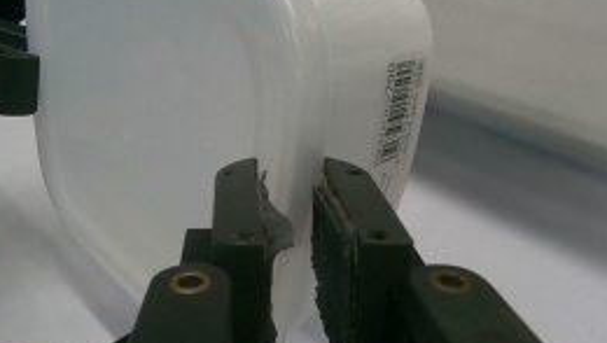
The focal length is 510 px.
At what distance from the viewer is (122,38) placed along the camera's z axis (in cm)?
15.5

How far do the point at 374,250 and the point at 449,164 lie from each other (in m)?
0.181

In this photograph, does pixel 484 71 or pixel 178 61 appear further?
pixel 484 71

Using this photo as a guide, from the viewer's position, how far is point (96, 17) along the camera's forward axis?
0.158m

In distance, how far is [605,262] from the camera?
0.205m

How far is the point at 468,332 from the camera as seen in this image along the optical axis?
0.063m

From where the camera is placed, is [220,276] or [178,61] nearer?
[220,276]

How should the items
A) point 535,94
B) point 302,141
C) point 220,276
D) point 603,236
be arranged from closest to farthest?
point 220,276 → point 302,141 → point 603,236 → point 535,94

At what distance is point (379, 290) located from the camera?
0.259 feet

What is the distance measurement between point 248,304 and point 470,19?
255mm

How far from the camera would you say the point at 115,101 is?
166 mm

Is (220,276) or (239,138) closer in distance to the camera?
(220,276)

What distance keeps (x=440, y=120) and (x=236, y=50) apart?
0.173 m

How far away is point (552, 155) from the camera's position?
239 mm

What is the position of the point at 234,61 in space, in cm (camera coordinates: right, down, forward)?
(-1.6, -2.6, 11.8)

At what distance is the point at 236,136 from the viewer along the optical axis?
0.426 ft

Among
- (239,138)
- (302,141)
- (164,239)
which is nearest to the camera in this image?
(302,141)

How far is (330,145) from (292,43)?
3.5 centimetres

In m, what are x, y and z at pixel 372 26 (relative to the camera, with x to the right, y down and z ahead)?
(0.016, -0.035, 0.125)

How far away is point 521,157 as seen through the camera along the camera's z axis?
0.242 m

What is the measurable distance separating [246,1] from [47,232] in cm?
23.0

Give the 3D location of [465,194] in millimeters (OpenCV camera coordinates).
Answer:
(72, 10, 236)
